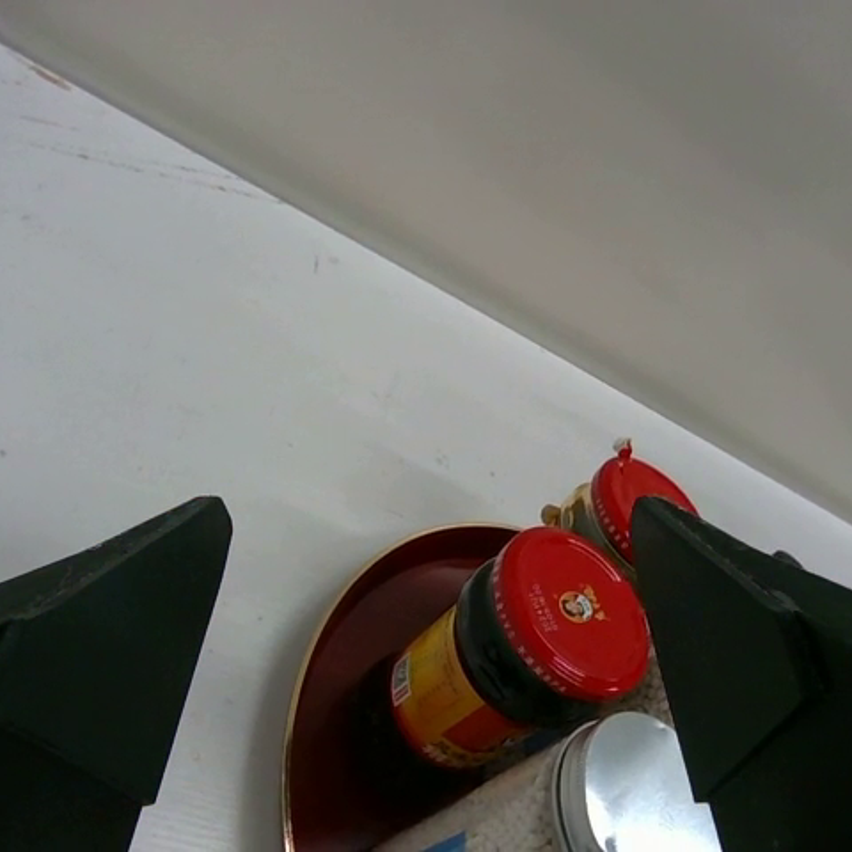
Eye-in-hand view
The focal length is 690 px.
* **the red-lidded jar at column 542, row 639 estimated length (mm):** 108
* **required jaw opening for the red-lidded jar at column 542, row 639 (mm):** 56
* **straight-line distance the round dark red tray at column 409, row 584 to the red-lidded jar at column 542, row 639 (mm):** 171
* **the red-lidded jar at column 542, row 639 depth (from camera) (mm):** 225
